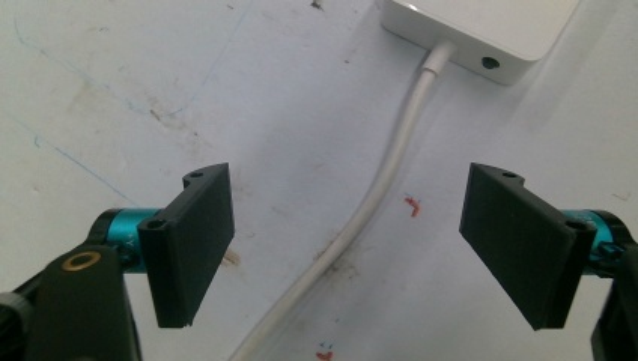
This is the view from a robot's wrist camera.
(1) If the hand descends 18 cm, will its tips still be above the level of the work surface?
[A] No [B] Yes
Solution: [A]
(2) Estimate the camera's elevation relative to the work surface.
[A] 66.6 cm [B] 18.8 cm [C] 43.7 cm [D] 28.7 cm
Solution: [B]
